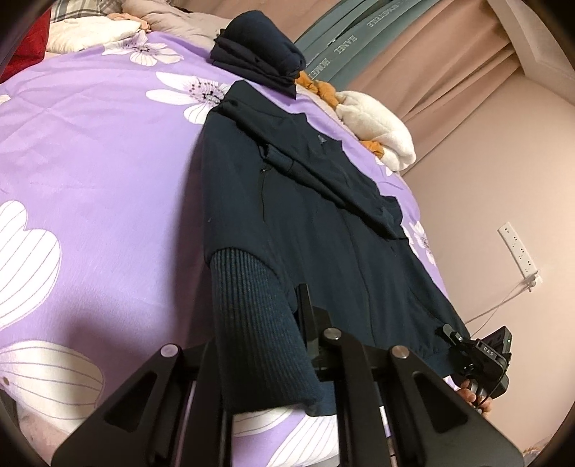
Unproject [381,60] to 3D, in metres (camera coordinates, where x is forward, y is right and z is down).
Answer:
(1.000, 0.602, -1.125)

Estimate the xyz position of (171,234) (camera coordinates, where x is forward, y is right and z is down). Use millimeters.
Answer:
(151, -88, 0)

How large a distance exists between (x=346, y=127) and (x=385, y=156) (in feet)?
0.735

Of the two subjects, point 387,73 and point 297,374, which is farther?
point 387,73

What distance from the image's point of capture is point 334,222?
1.064 ft

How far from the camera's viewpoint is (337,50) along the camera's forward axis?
1005mm

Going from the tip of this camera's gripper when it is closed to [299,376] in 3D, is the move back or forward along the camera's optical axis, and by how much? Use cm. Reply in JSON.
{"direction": "back", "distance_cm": 7.4}

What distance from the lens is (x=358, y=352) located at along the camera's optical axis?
2.74 inches

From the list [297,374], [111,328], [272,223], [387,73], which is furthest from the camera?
[387,73]

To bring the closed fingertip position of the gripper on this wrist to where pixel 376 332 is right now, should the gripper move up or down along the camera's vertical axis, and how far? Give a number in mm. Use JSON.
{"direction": "down", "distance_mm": 79}

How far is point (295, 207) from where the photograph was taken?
0.279 meters

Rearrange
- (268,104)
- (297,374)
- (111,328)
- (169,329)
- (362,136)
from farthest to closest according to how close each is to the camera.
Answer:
(362,136) > (268,104) > (169,329) > (111,328) > (297,374)

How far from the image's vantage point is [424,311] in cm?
31.3

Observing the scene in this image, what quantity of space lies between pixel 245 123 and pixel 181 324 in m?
0.302

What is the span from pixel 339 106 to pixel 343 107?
2.0 cm

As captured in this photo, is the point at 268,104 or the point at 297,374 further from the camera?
the point at 268,104

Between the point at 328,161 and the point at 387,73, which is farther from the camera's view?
the point at 387,73

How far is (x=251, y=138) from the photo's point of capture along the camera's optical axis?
12.65 inches

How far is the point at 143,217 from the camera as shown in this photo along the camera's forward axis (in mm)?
140

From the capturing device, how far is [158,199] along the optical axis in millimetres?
158

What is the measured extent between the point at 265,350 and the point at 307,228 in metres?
0.210

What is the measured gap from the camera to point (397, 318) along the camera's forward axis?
0.874ft

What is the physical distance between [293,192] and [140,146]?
205 mm

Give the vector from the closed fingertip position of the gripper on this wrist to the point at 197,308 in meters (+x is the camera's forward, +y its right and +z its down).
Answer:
(0.001, -0.060, 0.014)

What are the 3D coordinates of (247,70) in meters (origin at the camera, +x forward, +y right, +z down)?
(0.511, -0.121, -0.481)

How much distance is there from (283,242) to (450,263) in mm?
1259

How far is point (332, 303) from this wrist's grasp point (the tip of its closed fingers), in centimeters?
9.8
